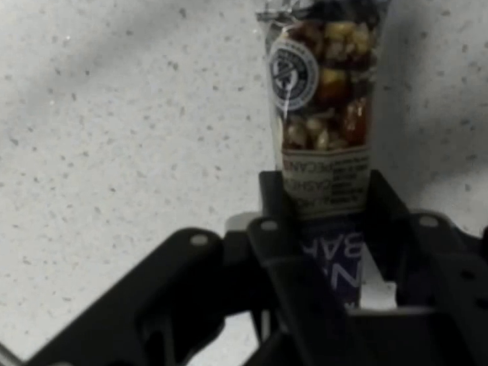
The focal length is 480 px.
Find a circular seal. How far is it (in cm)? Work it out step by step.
Position in the image: (292, 63)
Edges: (287, 38), (300, 107)
Apparent span = √((300 − 287)² + (107 − 38)²) = 70 px
True span ≈ 1.9 cm
Distance from the camera = focal length × true span / apparent span = 480 × 1.9 / 70 = 13.0 cm
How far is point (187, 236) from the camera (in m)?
0.122
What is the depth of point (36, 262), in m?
0.240
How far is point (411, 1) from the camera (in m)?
0.163
